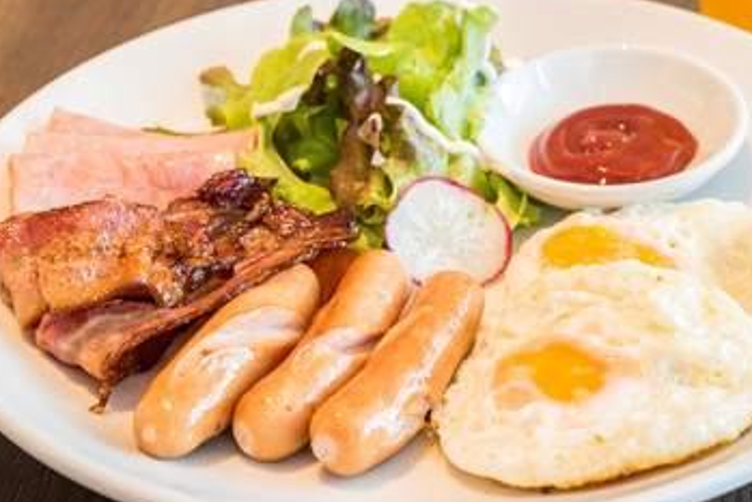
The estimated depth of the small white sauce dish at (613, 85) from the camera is 63 cm.
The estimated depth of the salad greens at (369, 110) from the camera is 60 cm.
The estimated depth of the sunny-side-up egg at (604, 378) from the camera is 50 cm.
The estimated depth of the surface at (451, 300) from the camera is 52 cm.
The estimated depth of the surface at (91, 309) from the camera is 52 cm.
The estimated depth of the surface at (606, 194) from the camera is 57 cm.
